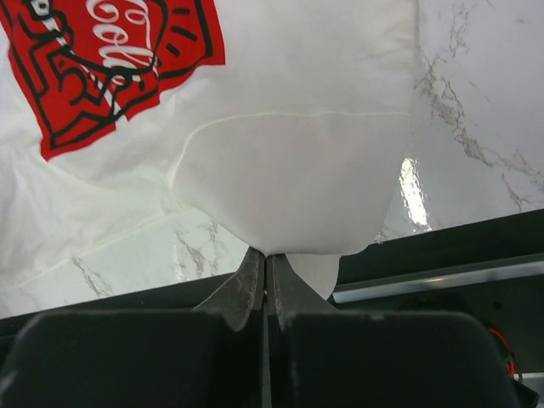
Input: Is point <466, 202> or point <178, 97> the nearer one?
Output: point <466, 202>
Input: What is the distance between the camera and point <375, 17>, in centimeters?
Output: 26 cm
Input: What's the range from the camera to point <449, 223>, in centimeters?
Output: 26 cm
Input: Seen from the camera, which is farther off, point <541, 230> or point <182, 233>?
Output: point <182, 233>
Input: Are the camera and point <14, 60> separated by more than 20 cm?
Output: yep
